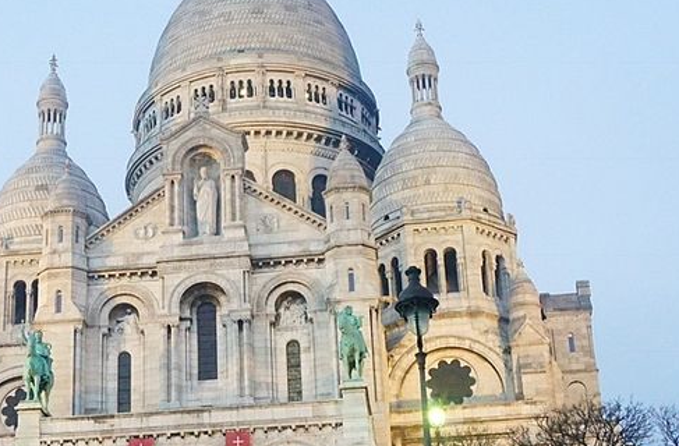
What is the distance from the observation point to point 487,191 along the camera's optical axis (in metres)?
62.9

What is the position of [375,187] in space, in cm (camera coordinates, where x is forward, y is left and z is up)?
(6420, -169, 167)

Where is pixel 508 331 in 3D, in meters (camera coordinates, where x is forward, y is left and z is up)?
(58.13, -7.21, -4.65)

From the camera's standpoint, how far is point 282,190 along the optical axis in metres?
64.7

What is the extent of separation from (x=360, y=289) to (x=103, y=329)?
9304 millimetres

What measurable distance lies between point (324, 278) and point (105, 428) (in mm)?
9766

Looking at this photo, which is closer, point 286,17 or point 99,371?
point 99,371

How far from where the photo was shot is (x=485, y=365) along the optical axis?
57039mm

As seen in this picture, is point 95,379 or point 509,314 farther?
point 509,314

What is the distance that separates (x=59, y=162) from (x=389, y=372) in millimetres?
22219

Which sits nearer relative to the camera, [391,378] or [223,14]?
[391,378]

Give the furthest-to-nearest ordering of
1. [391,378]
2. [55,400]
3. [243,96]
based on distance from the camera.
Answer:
[243,96] → [391,378] → [55,400]

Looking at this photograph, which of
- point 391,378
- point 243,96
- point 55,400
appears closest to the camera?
point 55,400

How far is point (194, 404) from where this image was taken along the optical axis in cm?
4525

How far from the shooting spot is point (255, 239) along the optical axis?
48481mm

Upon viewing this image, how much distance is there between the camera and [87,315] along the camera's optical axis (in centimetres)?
4715

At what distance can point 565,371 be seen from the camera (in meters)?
61.2

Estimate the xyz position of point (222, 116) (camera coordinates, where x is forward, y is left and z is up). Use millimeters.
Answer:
(66517, 5814, 5284)

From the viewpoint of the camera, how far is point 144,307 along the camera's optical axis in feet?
156

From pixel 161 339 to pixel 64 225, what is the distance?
5.61 metres

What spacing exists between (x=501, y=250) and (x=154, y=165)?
1710 cm

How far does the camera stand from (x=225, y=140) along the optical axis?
163 feet

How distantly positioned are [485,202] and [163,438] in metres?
24.8
